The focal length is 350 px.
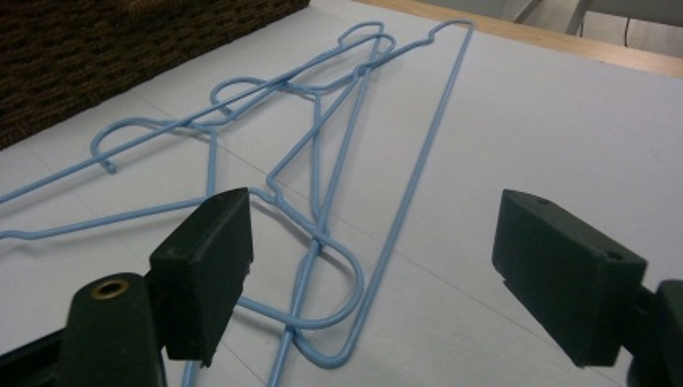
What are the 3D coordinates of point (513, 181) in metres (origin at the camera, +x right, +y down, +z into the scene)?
(0.114, -0.008, 0.230)

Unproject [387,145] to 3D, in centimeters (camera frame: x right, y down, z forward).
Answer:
(3.4, -3.5, 25.9)

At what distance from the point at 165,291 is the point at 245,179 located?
17.7 centimetres

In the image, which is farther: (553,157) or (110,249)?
(553,157)

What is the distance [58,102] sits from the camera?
0.28 m

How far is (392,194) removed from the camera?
226 mm

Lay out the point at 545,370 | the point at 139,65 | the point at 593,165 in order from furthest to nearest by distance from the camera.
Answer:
the point at 139,65
the point at 593,165
the point at 545,370

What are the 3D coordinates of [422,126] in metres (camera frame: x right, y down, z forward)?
(0.064, -0.052, 0.274)

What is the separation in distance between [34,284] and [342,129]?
21.2 centimetres

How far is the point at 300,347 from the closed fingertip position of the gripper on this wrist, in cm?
8.5

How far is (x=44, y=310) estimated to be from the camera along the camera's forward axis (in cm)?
17.9

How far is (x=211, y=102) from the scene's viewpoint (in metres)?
0.30

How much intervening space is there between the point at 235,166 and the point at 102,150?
110 mm

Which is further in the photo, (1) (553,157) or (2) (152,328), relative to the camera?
(1) (553,157)

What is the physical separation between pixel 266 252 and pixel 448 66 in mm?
253

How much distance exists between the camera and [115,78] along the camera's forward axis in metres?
0.31

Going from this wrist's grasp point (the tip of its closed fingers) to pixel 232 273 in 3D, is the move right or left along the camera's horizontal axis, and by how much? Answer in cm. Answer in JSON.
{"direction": "left", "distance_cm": 3.4}

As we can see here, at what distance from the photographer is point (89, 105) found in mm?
302

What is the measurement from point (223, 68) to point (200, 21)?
55mm

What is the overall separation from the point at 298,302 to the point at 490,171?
0.504 ft

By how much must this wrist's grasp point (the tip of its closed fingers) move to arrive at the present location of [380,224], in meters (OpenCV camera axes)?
(0.015, 0.013, 0.097)

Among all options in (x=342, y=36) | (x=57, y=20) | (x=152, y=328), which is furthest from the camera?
(x=342, y=36)

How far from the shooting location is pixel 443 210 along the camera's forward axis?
215mm

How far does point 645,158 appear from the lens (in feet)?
0.79

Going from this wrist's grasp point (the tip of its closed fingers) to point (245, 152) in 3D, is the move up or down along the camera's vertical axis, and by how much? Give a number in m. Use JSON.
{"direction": "up", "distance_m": 0.036}

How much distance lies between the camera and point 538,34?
0.42 m

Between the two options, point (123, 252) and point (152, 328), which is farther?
point (123, 252)
